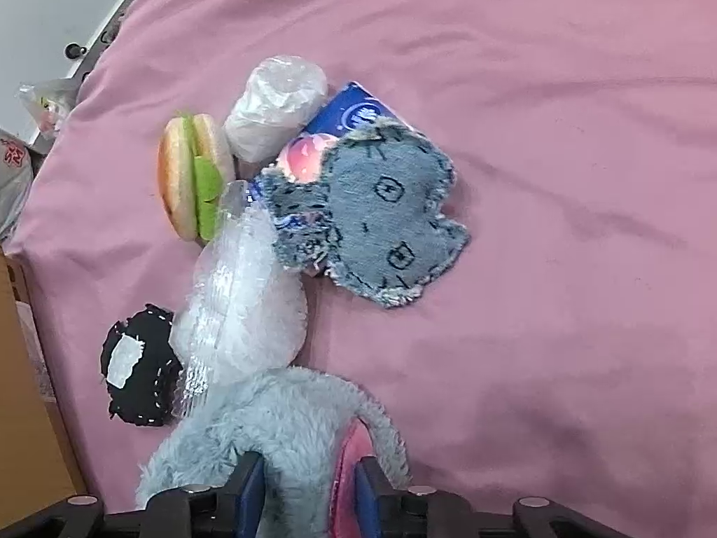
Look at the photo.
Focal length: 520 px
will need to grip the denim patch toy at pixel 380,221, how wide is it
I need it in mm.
Approx. 65mm.
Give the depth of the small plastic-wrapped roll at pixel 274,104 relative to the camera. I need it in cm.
Approx. 19.3cm.
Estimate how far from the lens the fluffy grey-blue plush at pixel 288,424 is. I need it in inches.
Approx. 5.3in.
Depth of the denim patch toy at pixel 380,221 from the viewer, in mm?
Approx. 171mm.
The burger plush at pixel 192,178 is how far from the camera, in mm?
Approx. 200mm.
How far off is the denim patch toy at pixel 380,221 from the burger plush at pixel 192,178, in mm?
Approx. 81mm.
